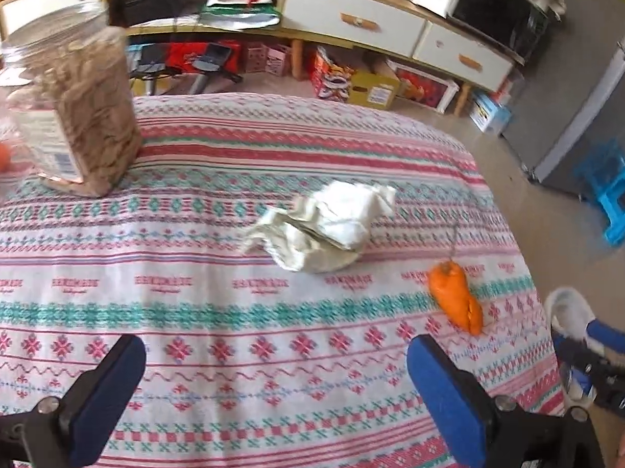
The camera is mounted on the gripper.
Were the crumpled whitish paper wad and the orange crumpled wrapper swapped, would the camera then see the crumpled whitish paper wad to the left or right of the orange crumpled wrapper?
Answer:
right
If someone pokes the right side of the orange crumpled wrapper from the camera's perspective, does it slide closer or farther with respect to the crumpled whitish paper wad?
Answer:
closer
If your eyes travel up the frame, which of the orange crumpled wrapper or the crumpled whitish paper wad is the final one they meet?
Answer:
the crumpled whitish paper wad
